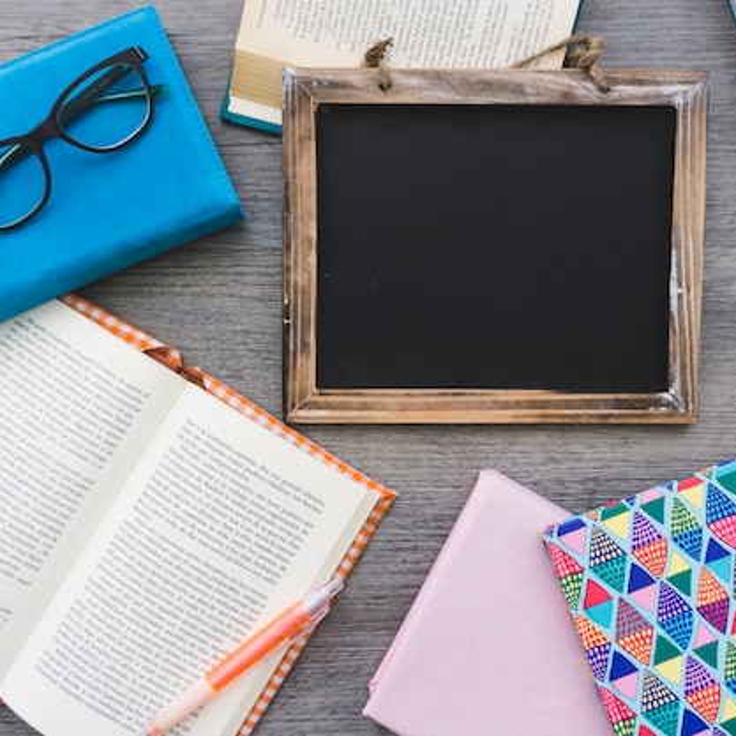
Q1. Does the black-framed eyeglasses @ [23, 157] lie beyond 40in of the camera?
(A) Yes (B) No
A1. B

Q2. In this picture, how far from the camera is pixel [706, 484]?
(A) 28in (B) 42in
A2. A

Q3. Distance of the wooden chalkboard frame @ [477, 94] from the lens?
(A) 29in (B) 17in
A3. A

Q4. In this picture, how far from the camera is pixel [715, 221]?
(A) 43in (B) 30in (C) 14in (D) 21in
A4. B

